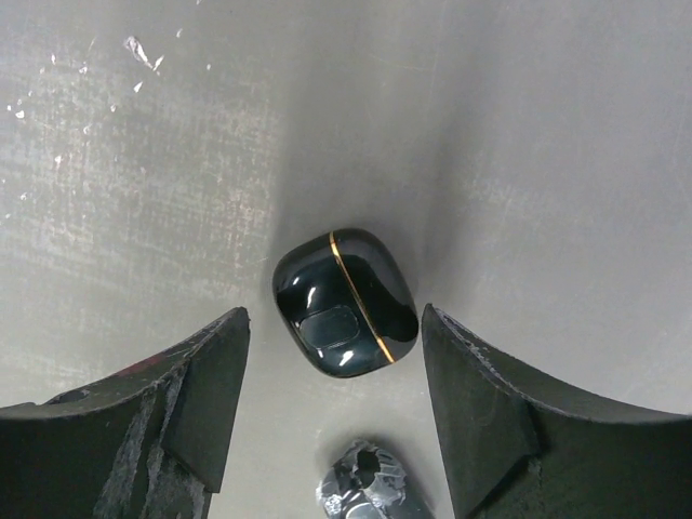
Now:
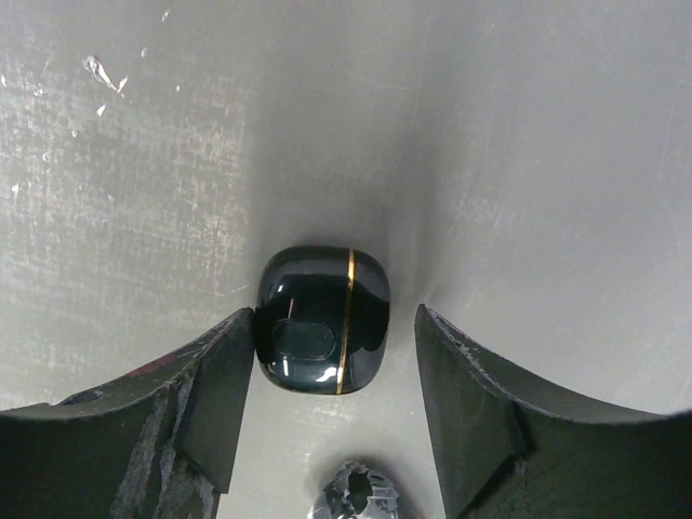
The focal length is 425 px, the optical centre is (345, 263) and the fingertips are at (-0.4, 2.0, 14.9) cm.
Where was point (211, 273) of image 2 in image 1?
[232, 244]
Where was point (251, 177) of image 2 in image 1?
[273, 153]
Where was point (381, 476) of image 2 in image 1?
[389, 455]
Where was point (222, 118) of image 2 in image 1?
[248, 96]
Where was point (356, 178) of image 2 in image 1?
[373, 157]
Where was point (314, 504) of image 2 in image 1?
[323, 479]
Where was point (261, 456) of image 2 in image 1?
[273, 430]
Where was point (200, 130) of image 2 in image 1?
[227, 107]
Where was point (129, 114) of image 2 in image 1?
[163, 90]
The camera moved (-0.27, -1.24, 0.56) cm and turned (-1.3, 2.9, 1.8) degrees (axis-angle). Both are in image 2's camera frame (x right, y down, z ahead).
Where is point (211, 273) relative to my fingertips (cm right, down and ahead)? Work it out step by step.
Match in image 1: (232, 244)
Lens distortion: small
With the camera's turn undone = (232, 244) rotated by (1.3, -2.9, -1.8) degrees = (208, 238)
Shift in y = 238 - 273 = -35 px
Pixels from centre = 238 - 263 = -25 px
Depth = (focal length * move down - pixels from centre * move ahead) / shift = (425 * (-1.24) - (-25) * 0.56) / (-35) = (-527 - (-14)) / (-35) = -513 / (-35) = 14.7 cm
Right of the camera = (x - centre x) * depth / focal length = (211 - 345) * 14.7 / 425 = -4.6 cm
Down from the camera = (y - centre y) * depth / focal length = (273 - 263) * 14.7 / 425 = 0.3 cm
Offset = (right, down, depth) - fingertips = (-4.6, 0.3, 14.7) - (-0.4, 2.0, 14.9) = (-4.2, -1.7, -0.2) cm
Is that point where the fingertips would close? maybe
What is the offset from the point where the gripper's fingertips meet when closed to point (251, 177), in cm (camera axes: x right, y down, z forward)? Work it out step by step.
Match in image 1: (273, 153)
Lens distortion: small
With the camera's turn undone = (273, 153) rotated by (1.3, -2.9, -1.8) degrees = (247, 144)
Shift in y = 144 - 177 = -33 px
Pixels from centre = 144 - 263 = -119 px
Depth = (focal length * move down - pixels from centre * move ahead) / shift = (425 * (-1.24) - (-119) * 0.56) / (-33) = (-527 - (-66.64)) / (-33) = -460.36 / (-33) = 14.0 cm
Right of the camera = (x - centre x) * depth / focal length = (251 - 345) * 14.0 / 425 = -3.1 cm
Down from the camera = (y - centre y) * depth / focal length = (177 - 263) * 14.0 / 425 = -2.8 cm
Offset = (right, down, depth) - fingertips = (-3.1, -2.8, 14.0) - (-0.4, 2.0, 14.9) = (-2.7, -4.8, -0.9) cm
Is that point where the fingertips would close? no
